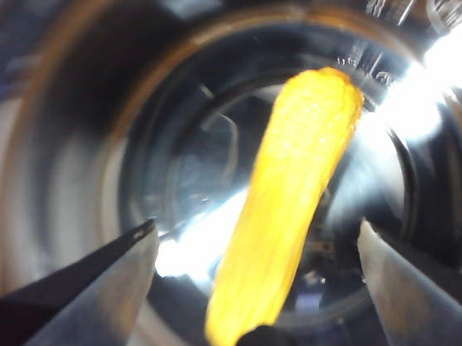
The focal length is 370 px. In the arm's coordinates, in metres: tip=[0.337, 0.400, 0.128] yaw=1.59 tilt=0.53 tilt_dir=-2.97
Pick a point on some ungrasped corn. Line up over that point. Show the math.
Ungrasped corn: at (289, 200)
Spot straight below the gripper: (261, 228)
Gap right in the image ≈ 0.011 m
Gap up in the image ≈ 0.012 m
Image right, in the arm's axes = (cos(yaw), sin(yaw)) = (cos(1.59), sin(1.59)) = (-0.019, 1.000)
Image up, in the arm's axes = (-sin(yaw), cos(yaw)) = (-1.000, -0.019)
Move = gap right × image right + gap up × image up = 0.011 × (-0.019, 1.000) + 0.012 × (-1.000, -0.019) = (-0.012, 0.011) m
Target = tip + move = (0.337, 0.400) + (-0.012, 0.011) = (0.325, 0.411) m
Length of the move = √((-0.012)² + 0.011²) = 0.016 m
Lined up before moving (within 0.02 m)? 0.016 < 0.02, so yes
